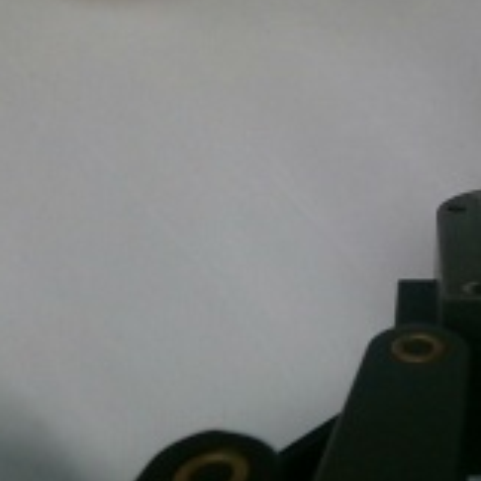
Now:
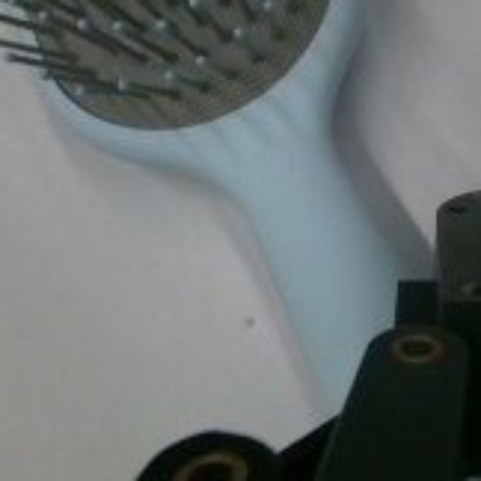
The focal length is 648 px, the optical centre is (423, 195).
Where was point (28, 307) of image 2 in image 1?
out of view
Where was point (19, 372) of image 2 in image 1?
out of view
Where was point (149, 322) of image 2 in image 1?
out of view
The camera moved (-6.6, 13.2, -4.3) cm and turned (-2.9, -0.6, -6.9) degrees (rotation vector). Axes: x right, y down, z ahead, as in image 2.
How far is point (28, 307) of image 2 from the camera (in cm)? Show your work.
Match in image 1: out of view, so can't triangulate
Depth ≈ 12.9 cm
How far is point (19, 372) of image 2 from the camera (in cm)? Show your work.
Match in image 1: out of view, so can't triangulate
Depth ≈ 12.6 cm
